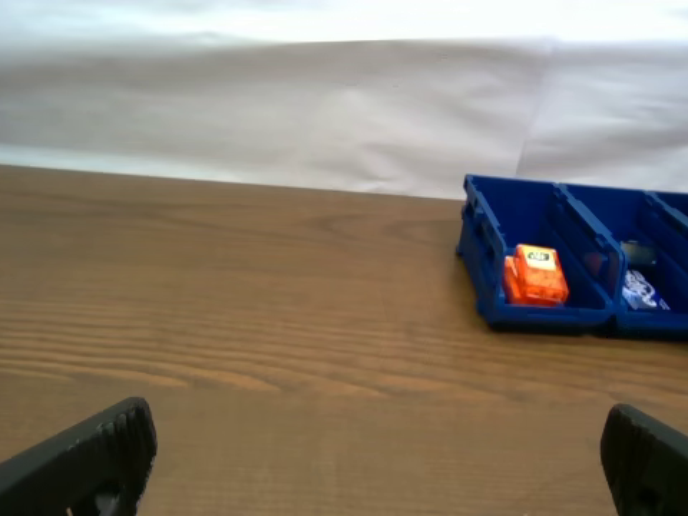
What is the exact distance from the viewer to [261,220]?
0.539 meters

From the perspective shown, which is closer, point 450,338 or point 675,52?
point 450,338

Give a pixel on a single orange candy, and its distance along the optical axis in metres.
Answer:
(538,275), 0.384 metres

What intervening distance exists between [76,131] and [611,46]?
0.653m

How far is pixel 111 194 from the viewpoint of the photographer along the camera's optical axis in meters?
0.569

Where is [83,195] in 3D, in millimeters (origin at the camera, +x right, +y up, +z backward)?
(-307, 74, -564)

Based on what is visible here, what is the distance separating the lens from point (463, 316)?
406 millimetres

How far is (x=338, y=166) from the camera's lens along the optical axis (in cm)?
60.2

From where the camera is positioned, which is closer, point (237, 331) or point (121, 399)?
point (121, 399)

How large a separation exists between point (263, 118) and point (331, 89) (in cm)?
9.3

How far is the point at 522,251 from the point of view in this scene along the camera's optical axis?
40.7 cm

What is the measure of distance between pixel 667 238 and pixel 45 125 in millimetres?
722

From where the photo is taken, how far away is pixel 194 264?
0.453 metres

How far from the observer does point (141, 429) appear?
0.321 ft

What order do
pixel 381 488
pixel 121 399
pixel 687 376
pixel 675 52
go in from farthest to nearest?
pixel 675 52 → pixel 687 376 → pixel 121 399 → pixel 381 488

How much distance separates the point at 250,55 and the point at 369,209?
22.6 cm

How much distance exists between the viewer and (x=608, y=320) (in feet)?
1.193

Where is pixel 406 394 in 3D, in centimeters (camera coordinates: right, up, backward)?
(4.4, -9.6, -32.5)
